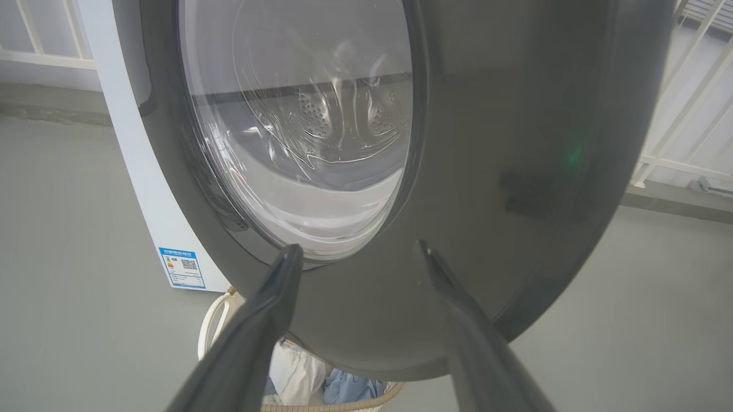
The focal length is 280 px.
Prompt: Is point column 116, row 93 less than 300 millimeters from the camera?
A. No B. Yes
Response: A

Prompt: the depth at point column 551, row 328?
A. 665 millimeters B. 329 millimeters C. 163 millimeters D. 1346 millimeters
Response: A

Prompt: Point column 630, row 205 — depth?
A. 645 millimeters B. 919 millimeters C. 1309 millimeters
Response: C

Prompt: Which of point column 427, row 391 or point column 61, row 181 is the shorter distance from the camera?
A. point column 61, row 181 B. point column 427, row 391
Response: B

